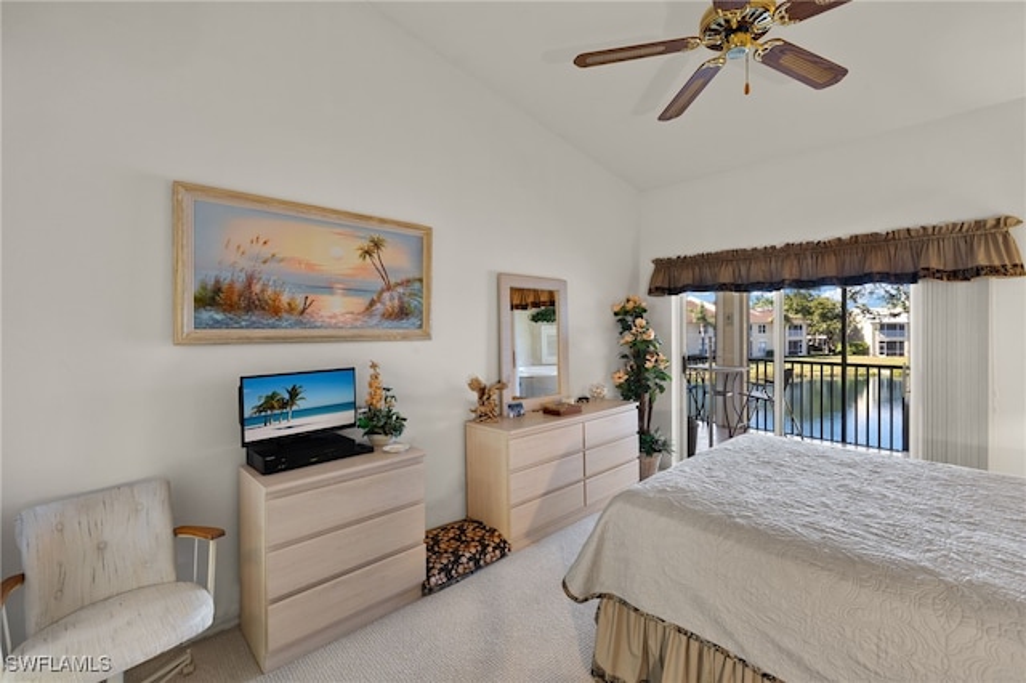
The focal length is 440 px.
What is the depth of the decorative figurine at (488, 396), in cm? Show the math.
Opposite edges: (479, 377), (479, 421)
True size: about 31.8 cm
Size in the image = 421 - 377 = 44 px
Distance from the camera = focal length * true size / size in the image = 440 * 31.8 / 44 = 318.0 cm
